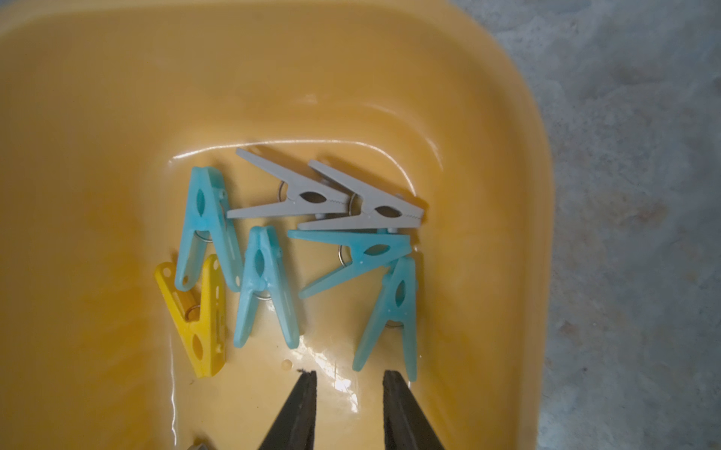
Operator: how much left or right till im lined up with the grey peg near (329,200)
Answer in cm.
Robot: For the grey peg near (329,200): 1.0 centimetres to the left.
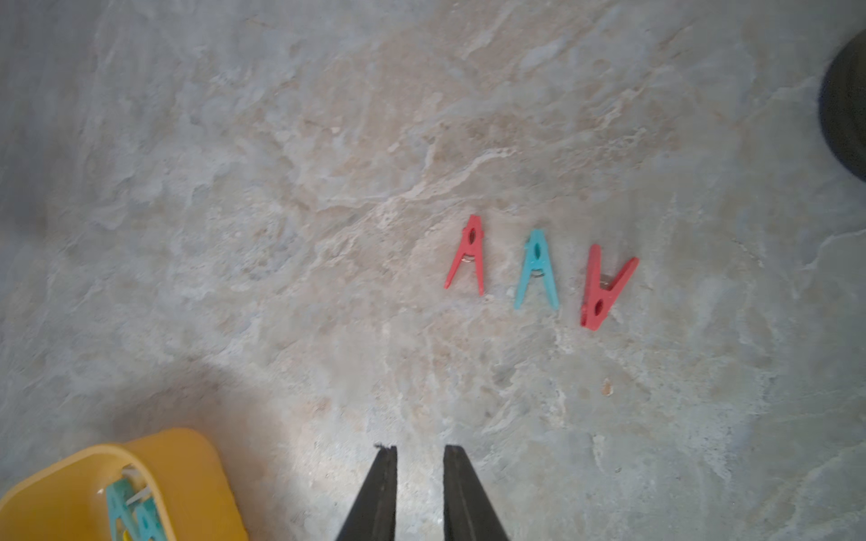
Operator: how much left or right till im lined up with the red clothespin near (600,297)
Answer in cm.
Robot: For the red clothespin near (600,297): 12.3 centimetres to the right.
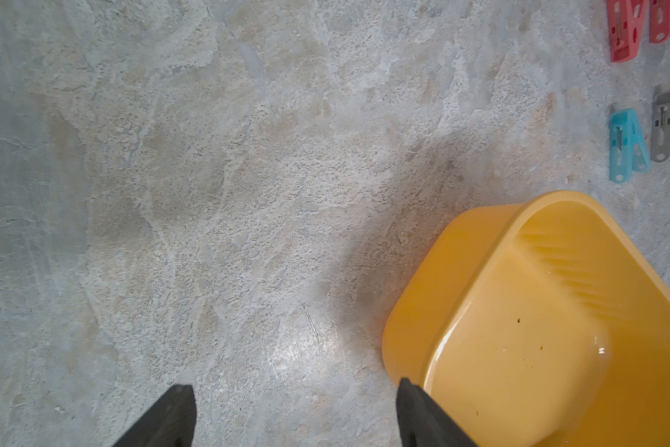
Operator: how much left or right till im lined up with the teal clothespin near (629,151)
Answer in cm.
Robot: For the teal clothespin near (629,151): 27.5 centimetres to the right.
